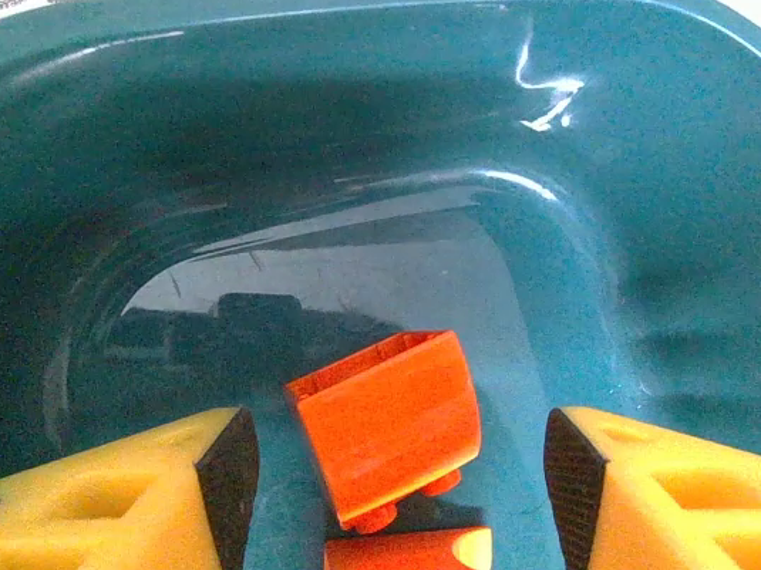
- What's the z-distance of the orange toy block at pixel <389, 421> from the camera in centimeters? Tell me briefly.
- 10.1 centimetres from the camera.
